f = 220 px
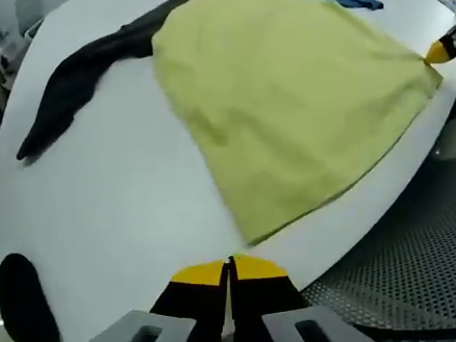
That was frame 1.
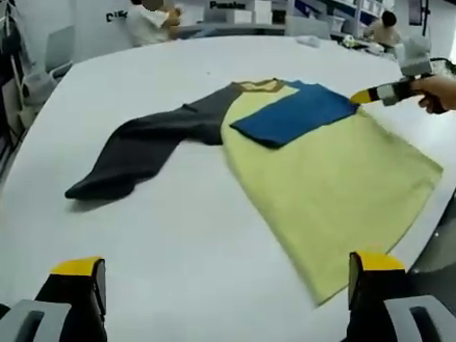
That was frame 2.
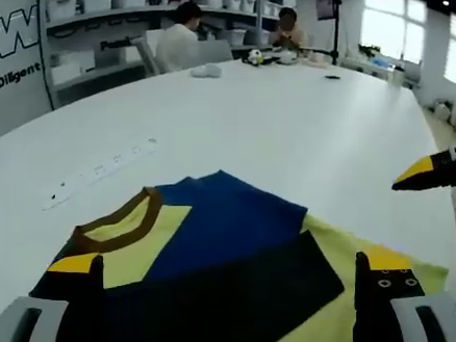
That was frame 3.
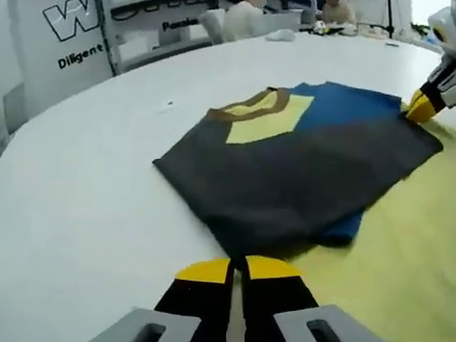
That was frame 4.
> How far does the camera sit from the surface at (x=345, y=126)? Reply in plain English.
Close to 23.2 centimeters.
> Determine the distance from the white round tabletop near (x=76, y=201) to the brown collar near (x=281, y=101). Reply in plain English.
Best guess: 29.8 centimeters.
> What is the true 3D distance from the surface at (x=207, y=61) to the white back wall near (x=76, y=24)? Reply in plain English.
Just about 212.4 centimeters.
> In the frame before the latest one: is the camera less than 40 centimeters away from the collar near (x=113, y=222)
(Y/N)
Y
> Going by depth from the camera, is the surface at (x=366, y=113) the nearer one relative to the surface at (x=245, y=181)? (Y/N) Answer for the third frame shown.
N
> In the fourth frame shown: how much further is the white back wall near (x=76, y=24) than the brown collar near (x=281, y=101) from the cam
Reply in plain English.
The white back wall near (x=76, y=24) sits 121.5 centimeters further back.
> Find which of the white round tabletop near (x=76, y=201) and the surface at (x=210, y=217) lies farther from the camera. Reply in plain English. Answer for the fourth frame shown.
The white round tabletop near (x=76, y=201) is further away.
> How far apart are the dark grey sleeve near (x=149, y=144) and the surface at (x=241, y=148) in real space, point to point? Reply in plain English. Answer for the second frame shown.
13.4 centimeters or so.
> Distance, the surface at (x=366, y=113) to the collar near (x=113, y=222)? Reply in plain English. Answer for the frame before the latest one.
74.9 centimeters
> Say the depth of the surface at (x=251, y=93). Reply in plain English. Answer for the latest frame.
I'd estimate 35.9 centimeters.
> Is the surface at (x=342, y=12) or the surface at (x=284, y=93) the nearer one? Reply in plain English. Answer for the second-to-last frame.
The surface at (x=284, y=93) is closer to the camera.
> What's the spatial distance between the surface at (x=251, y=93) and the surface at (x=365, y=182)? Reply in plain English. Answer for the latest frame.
25.6 centimeters
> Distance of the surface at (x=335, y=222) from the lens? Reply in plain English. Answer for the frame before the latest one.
I'd estimate 26.3 centimeters.
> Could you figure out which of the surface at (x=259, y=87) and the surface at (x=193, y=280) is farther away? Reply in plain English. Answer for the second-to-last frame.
The surface at (x=259, y=87).
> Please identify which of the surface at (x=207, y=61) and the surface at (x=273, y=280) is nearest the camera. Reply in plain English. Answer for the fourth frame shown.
The surface at (x=273, y=280) is nearer the lens.
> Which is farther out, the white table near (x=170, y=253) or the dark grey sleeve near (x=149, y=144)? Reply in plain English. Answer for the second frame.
The dark grey sleeve is more distant.
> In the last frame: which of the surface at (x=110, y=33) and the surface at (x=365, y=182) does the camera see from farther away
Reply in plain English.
The surface at (x=110, y=33) is more distant.
